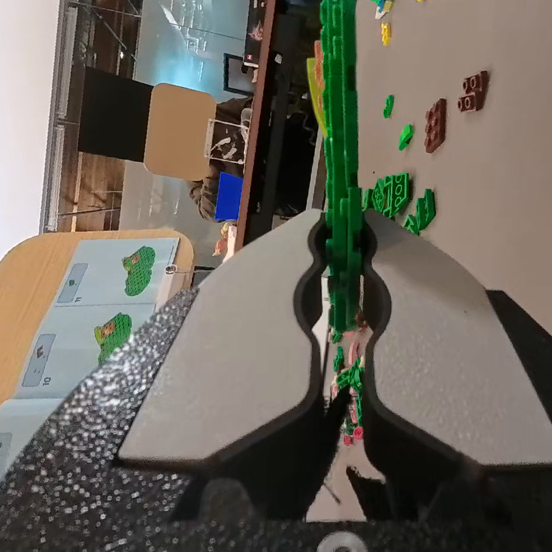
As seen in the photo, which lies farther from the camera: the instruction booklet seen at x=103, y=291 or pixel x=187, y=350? instruction booklet seen at x=103, y=291
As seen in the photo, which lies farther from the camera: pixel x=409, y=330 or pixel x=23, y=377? pixel x=23, y=377
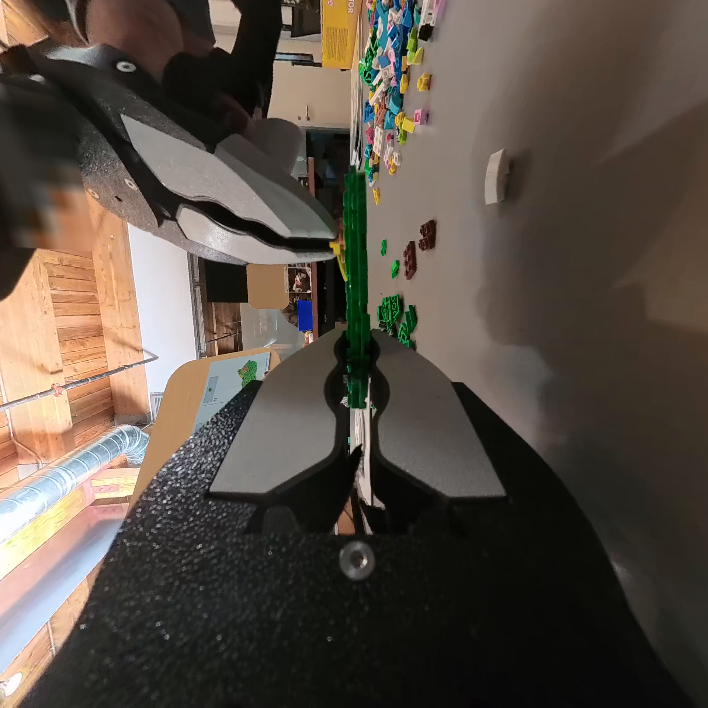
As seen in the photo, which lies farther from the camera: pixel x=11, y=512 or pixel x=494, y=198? pixel x=11, y=512
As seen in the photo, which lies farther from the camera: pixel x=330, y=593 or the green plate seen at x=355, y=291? green plate seen at x=355, y=291
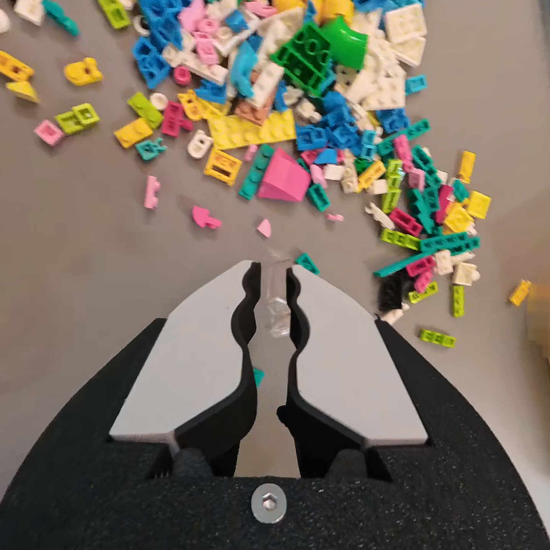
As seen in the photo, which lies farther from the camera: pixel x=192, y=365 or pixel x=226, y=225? pixel x=226, y=225
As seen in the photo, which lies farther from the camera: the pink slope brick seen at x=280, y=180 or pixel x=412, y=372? pink slope brick seen at x=280, y=180
